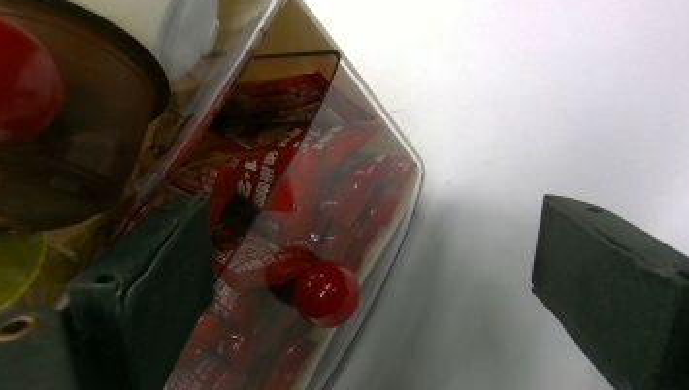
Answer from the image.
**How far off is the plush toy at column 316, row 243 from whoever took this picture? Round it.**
No plush toy in view.

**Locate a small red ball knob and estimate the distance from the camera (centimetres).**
column 325, row 293, 11 centimeters

